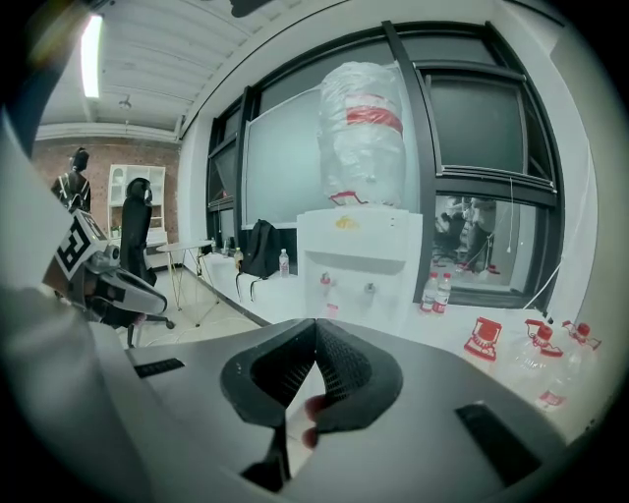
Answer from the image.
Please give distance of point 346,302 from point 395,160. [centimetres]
The real-world distance between point 346,302 and point 395,160 is approximately 38.6 cm.
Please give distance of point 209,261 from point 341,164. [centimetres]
A string stretched from point 209,261 to point 341,164 would measure 182.0 cm.
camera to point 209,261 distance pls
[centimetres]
From the lens, point 209,261 is about 153.0 cm away.
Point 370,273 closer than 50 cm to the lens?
yes
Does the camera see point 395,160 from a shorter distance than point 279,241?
yes
